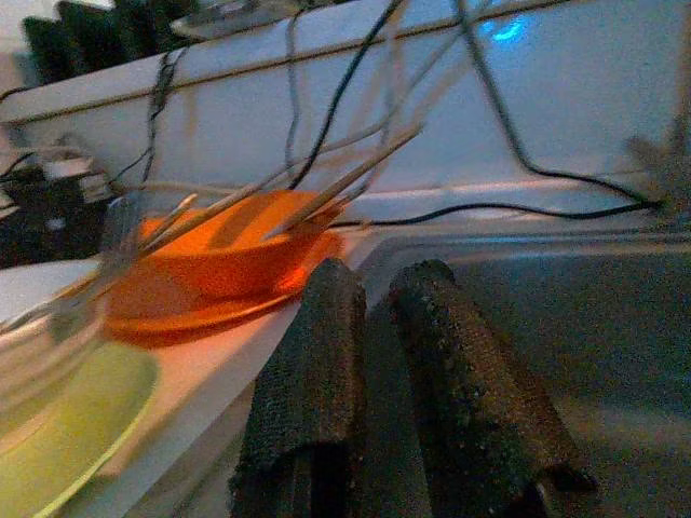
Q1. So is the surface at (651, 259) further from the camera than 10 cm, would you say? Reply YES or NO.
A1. YES.

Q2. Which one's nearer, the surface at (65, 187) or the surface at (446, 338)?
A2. surface at (446, 338)

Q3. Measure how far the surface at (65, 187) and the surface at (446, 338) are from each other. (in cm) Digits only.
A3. 62.4

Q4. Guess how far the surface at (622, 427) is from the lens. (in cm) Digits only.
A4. 35.9

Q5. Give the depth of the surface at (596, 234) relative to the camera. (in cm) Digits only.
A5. 36.4

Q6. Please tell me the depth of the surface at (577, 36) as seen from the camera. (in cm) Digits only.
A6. 36.6

